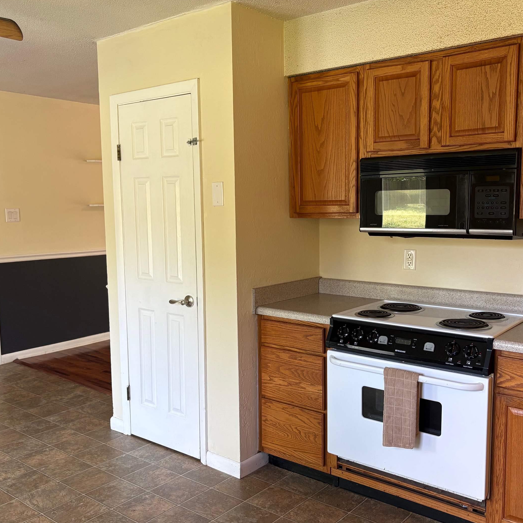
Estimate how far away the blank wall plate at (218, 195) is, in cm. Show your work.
Edges: (217, 181), (218, 206)
Real size ≈ 12.8 cm
Size in the image = √((218 - 217)² + (206 - 181)²) = 25 px
Focal length ≈ 580 px
Distance = focal length × real size / size in the image = 580 × 12.8 / 25 = 297.0 cm
